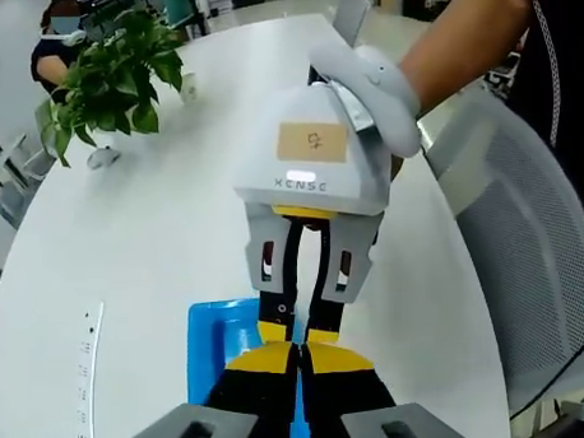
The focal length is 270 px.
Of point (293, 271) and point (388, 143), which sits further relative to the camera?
point (293, 271)

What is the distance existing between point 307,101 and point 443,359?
30.5cm

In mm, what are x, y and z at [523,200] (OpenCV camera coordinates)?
(315, -26, 266)

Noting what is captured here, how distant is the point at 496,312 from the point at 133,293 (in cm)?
55.0

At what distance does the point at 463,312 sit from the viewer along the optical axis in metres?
0.271

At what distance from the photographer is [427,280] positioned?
0.306 m

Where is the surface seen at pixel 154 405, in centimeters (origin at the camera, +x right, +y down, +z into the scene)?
(-18.0, 24.2, 25.4)

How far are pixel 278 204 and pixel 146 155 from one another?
1.997 feet

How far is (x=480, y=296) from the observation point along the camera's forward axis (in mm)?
277

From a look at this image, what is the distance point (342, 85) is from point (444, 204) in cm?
34.7

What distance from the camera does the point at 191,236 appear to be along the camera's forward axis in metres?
0.407

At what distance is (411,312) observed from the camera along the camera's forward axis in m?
0.287

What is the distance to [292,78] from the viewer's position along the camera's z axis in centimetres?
68.9

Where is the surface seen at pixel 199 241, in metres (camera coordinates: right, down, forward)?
(-0.143, 0.034, 0.400)

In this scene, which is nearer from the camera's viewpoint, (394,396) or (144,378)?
(394,396)

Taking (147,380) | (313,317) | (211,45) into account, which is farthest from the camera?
(211,45)

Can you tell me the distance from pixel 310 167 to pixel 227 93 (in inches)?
28.00

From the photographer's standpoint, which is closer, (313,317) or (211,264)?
(313,317)

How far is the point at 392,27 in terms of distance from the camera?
123.79 inches

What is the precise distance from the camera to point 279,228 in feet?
0.545

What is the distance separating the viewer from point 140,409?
250 mm

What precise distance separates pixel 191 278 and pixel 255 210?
0.812 feet

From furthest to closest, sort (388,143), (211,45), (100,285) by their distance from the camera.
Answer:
(211,45) > (100,285) > (388,143)
